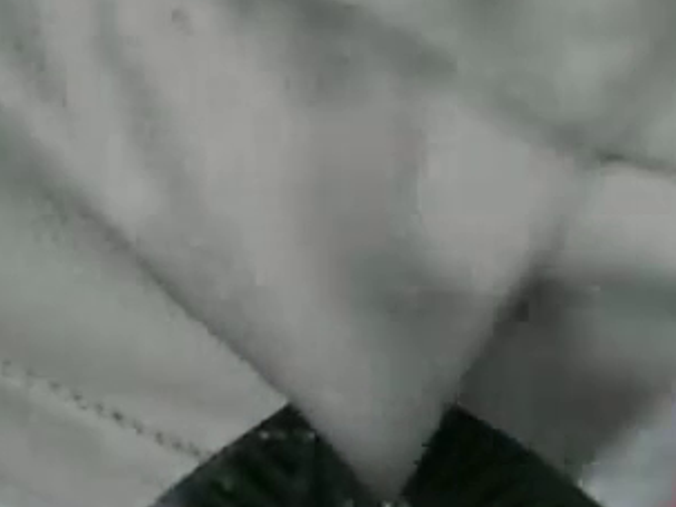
How far is pixel <565, 298> from where the picture was taken? (Unit: cm) 12.6 cm
How far off is pixel <30, 331> from whoever took this picture? (Unit: cm) 13.8 cm
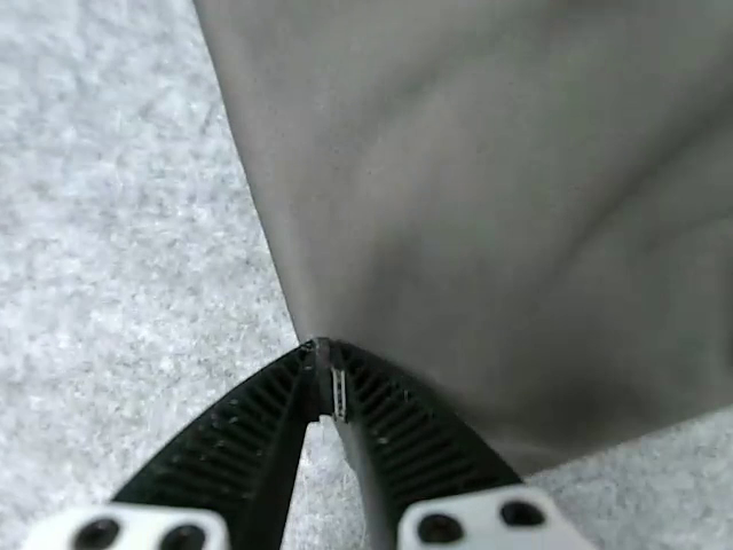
How far is pixel <194, 110> from where the picture was taken? (Unit: cm) 14.0 cm
How far off is pixel <641, 395> from whoever took this picture? (Unit: cm) 14.3 cm
